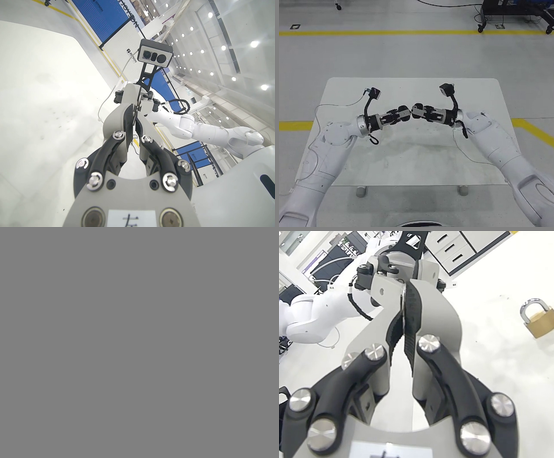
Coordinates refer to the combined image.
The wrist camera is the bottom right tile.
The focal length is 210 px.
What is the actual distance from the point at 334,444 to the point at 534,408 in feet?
0.930

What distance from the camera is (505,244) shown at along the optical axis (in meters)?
0.553

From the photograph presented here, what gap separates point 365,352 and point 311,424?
0.104 ft

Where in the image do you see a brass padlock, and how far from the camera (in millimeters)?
(539, 319), 315 millimeters

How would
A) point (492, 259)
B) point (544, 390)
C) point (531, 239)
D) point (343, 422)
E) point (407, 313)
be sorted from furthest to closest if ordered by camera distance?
point (492, 259) → point (531, 239) → point (544, 390) → point (407, 313) → point (343, 422)

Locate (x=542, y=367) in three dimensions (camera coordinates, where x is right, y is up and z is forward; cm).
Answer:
(16.8, -2.9, 30.5)

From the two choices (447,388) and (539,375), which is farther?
(539,375)

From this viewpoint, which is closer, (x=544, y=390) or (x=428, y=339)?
(x=428, y=339)

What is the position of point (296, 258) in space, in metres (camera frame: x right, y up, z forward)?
(-3.388, 2.382, 5.206)

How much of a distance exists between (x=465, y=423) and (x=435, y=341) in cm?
3.4

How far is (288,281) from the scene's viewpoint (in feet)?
14.154

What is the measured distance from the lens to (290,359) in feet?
15.606

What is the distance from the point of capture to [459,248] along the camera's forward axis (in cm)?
225.1

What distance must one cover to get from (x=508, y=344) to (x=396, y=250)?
24.0cm

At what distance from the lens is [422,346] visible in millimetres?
92

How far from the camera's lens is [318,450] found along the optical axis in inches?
2.24

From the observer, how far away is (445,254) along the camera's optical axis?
235.5 cm

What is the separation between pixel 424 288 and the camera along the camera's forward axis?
0.366ft
